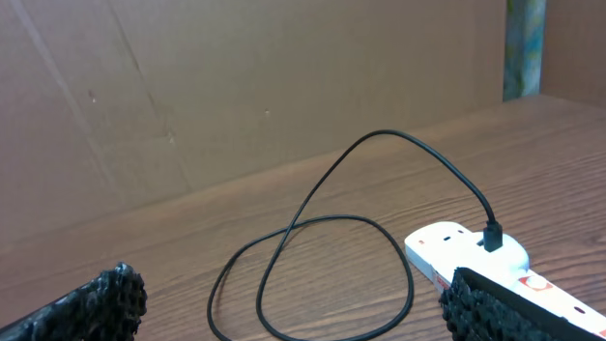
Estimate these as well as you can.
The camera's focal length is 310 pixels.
What's the depth of the spot at 241,198 in this frame? In cm, please. Roughly is fine.
about 56 cm

Depth reading at the spot at 189,304? In cm, please. Roughly is fine.
about 36 cm

Farther one, the spot at 366,265 or the spot at 225,84?
the spot at 225,84

What's the as-the-crow-flies distance from the spot at 366,265 to the spot at 225,84? In cm, please. Roughly is fine.
about 40 cm

what is distance of the spot at 452,105 to the camera
In cm, please. Roughly is fine.
about 64 cm

What is the depth value of the spot at 70,82? In cm, please. Roughly is fine.
about 54 cm

